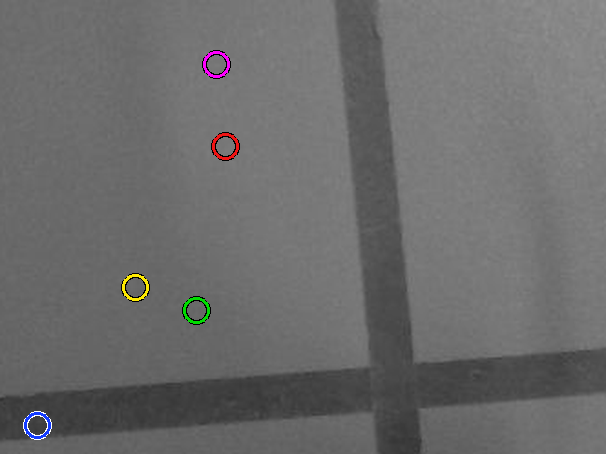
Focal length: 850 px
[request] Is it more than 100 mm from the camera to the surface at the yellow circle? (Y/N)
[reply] Y
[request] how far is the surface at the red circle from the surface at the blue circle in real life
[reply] 76 mm
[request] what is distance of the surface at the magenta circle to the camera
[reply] 201 mm
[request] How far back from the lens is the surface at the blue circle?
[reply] 192 mm
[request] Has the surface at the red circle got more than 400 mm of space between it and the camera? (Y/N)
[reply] N
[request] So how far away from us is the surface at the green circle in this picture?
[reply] 193 mm
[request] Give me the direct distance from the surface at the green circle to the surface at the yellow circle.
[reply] 15 mm
